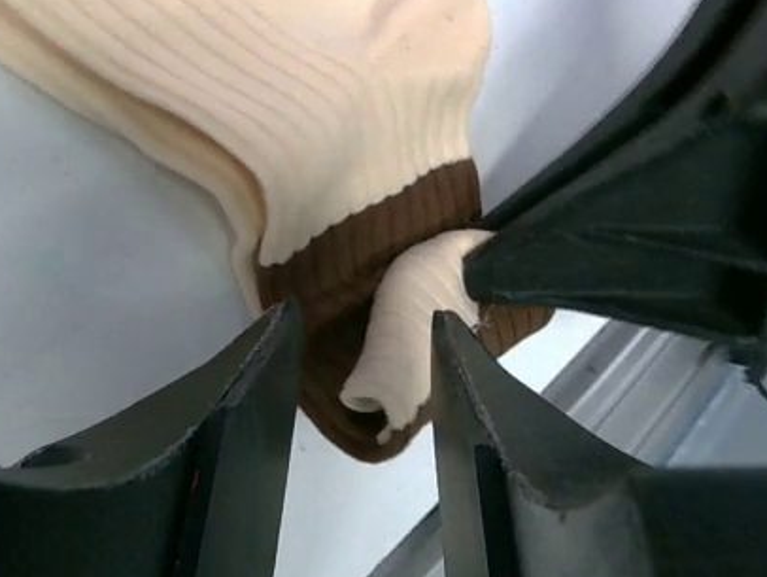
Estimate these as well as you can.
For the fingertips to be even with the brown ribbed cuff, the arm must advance 30 mm.
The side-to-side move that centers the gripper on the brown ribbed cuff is 9 mm left.
